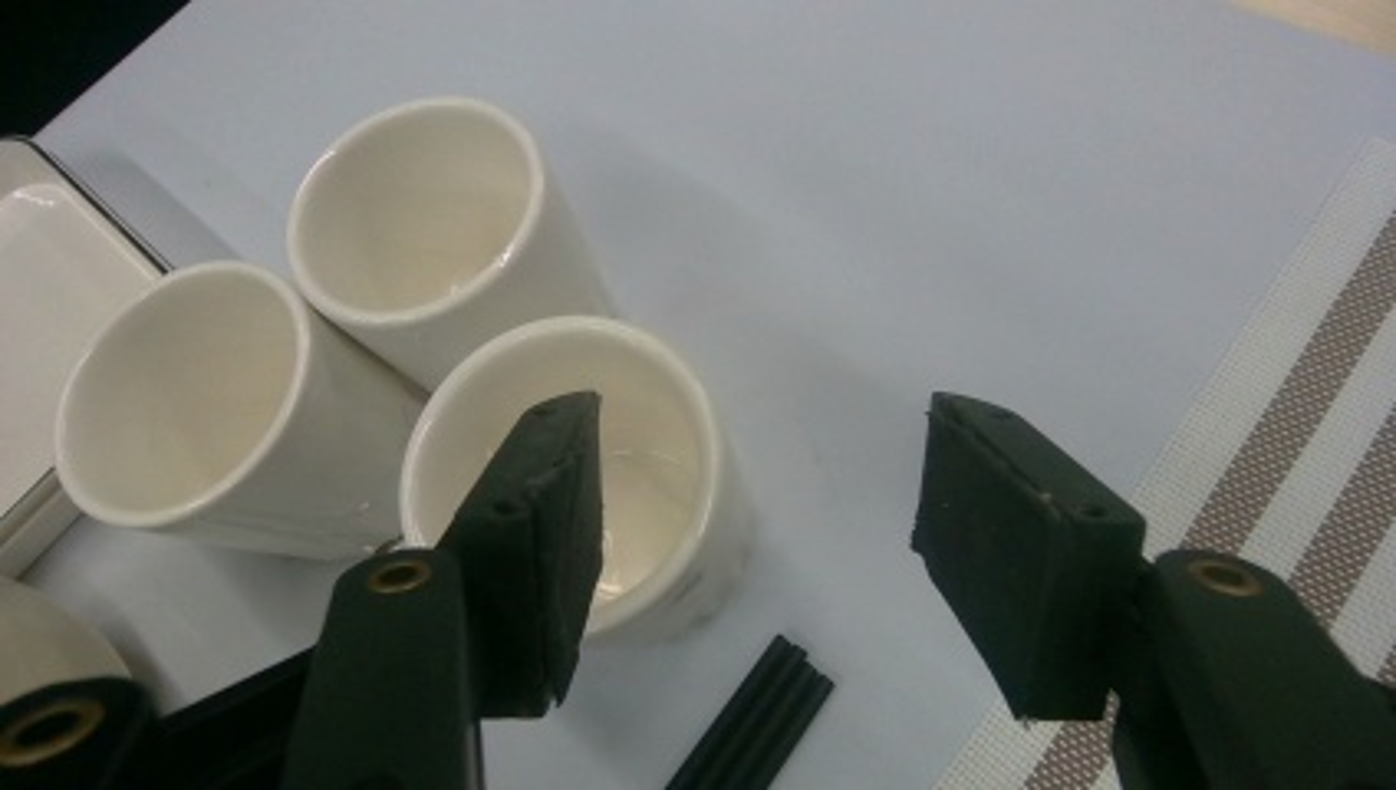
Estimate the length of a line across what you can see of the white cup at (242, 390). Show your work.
Physical span ≈ 6.1 cm
Opposite edges: (215, 540), (265, 271)
Span in the image = √((265 − 215)² + (540 − 271)²) = 274 px
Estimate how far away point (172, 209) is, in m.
0.272
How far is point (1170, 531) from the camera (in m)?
0.177
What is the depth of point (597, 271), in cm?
21.3
